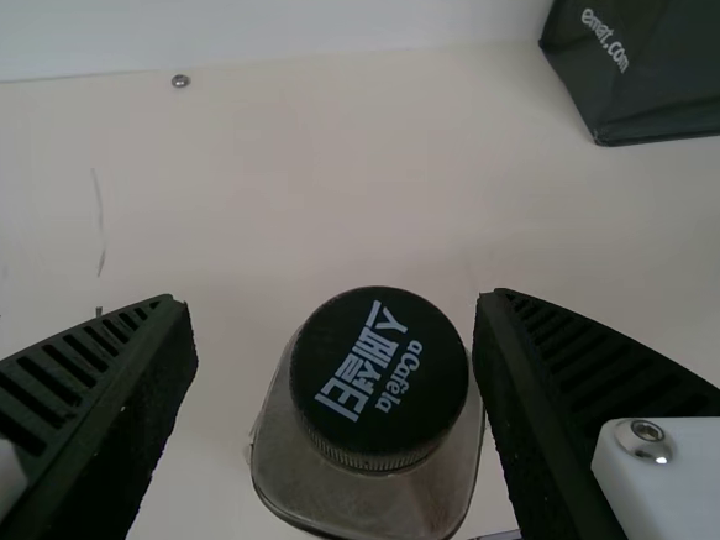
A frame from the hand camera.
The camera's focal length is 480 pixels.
lens-to-coffee bottle @ column 355, row 503 distance:
11.7 cm.
lens-to-spot at column 300, row 387 distance:
10.0 cm.
the spot at column 455, row 460 → the coffee bottle @ column 355, row 503 length:
2.8 cm.
shallower of the spot at column 258, row 513 and the spot at column 53, row 263:
The spot at column 258, row 513.
the spot at column 339, row 17 observed depth:
38.6 cm.
the spot at column 14, row 270 distance from lens:
30.3 cm.
